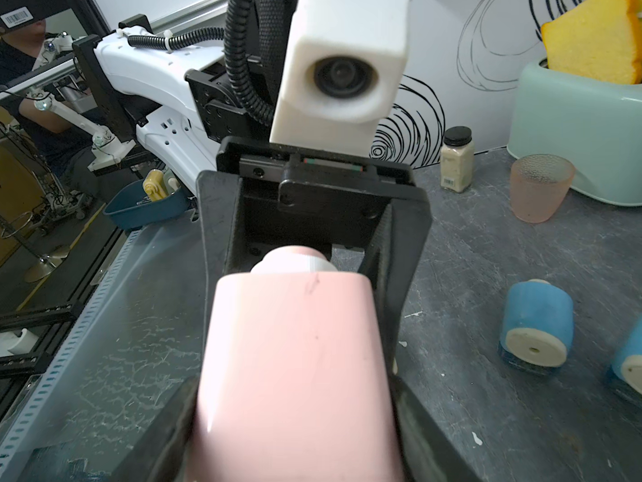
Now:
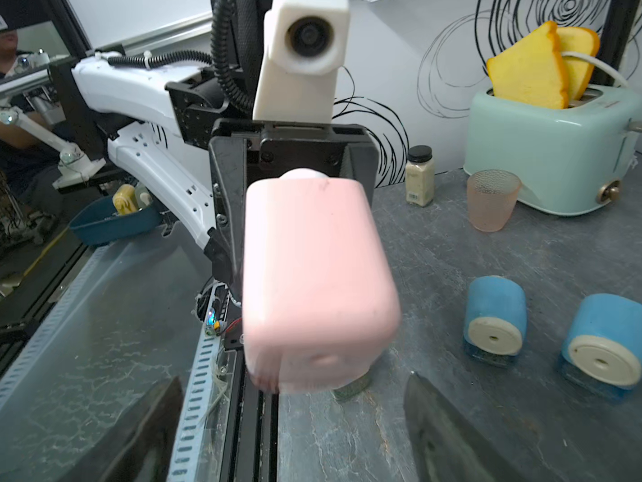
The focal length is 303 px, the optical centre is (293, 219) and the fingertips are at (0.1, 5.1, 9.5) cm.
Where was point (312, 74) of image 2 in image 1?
[344, 121]
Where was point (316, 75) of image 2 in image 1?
[350, 122]
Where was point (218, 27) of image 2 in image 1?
[233, 23]
